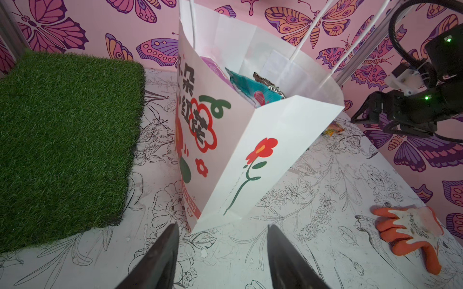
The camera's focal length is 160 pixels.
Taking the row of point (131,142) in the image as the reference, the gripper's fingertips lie below it.
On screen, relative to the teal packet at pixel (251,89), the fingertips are lower.
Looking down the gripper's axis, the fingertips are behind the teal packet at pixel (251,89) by 177 mm.
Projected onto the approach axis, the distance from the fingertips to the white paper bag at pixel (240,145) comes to 54 mm.
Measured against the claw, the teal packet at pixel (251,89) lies right.
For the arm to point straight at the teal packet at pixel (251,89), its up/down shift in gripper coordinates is 45 mm up.
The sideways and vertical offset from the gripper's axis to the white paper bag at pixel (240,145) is 13 mm right and 26 mm up.
